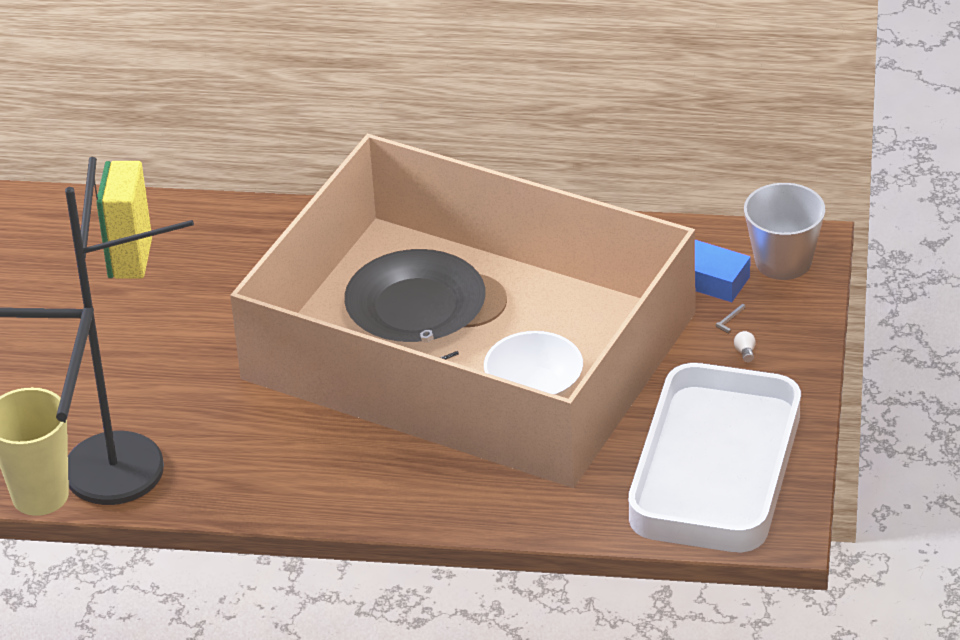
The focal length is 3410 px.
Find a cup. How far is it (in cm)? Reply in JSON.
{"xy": [784, 228], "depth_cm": 378.5}
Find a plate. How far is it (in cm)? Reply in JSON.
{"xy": [414, 295], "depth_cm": 374.4}
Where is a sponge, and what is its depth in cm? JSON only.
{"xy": [124, 218], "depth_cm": 348.7}
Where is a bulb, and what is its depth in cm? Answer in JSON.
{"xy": [745, 345], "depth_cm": 364.8}
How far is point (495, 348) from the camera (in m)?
3.637
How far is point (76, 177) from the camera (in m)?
4.381
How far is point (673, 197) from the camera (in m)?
4.275
